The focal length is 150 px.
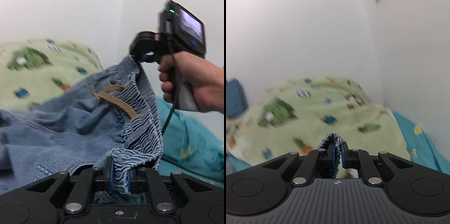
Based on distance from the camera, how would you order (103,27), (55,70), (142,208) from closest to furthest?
(142,208) → (55,70) → (103,27)

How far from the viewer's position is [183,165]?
292 mm

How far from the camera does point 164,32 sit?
19.9cm

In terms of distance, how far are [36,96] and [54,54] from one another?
0.266m

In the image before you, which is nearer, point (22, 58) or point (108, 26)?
point (22, 58)

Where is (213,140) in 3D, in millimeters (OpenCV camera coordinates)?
(273, 72, 347)

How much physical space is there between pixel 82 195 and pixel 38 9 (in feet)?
3.912

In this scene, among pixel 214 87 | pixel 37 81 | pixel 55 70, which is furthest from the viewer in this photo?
pixel 55 70

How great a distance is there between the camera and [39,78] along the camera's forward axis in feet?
1.661

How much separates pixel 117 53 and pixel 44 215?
49.10 inches

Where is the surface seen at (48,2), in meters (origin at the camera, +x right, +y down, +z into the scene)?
(-0.454, -0.786, 0.827)

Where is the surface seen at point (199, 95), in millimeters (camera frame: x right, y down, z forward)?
(117, -25, 183)

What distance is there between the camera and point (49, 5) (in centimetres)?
83.7

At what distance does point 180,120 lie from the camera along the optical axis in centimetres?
47.5

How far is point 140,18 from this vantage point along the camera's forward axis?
2.733 feet

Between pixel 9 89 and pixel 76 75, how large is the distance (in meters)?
0.266

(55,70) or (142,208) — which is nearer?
(142,208)

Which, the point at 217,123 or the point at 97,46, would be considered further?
the point at 97,46

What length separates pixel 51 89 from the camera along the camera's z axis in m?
0.495

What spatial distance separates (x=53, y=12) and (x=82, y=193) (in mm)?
1176

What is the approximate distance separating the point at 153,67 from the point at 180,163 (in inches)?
24.28

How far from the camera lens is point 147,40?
233 millimetres

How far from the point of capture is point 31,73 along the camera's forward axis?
50.9cm
